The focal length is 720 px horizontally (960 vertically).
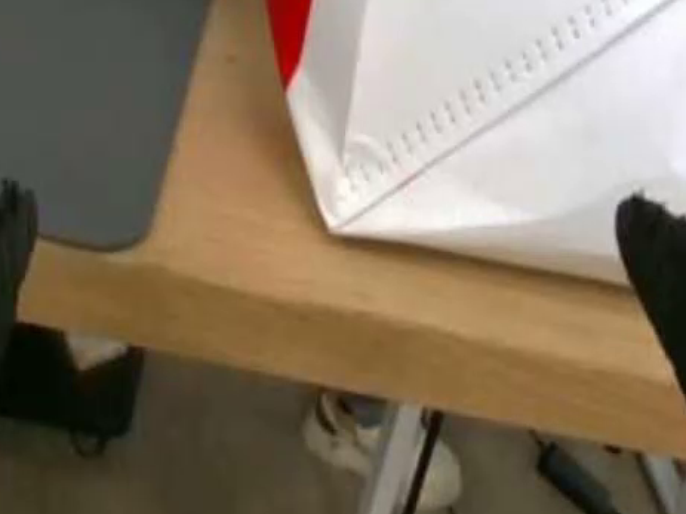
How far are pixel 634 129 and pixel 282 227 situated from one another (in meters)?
0.111

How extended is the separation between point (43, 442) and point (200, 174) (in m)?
1.010

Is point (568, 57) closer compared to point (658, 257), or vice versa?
point (658, 257)

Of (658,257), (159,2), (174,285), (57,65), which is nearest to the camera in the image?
(658,257)

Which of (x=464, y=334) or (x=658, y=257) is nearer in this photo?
(x=658, y=257)

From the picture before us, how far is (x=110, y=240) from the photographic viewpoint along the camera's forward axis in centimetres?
20.0

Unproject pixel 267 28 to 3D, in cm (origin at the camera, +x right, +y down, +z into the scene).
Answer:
(-4.1, -9.1, 37.5)

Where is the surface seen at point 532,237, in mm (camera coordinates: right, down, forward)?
(60, -5, 239)

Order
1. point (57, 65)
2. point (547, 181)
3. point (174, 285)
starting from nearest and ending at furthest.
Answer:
point (174, 285) → point (547, 181) → point (57, 65)

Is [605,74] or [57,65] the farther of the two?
[57,65]

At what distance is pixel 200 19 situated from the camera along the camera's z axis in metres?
0.360

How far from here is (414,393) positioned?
0.727ft

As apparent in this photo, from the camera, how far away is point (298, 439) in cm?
130.7

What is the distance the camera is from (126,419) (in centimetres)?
118.1

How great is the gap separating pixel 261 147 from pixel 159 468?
979mm

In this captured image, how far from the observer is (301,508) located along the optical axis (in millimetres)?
1204

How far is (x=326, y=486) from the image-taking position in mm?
1251

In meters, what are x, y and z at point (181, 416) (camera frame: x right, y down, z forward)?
(-0.289, 0.212, 1.258)

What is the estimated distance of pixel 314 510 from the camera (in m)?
1.208

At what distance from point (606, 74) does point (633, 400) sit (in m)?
0.076

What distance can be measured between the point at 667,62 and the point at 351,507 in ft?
3.550

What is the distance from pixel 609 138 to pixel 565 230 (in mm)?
26

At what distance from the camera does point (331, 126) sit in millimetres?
234
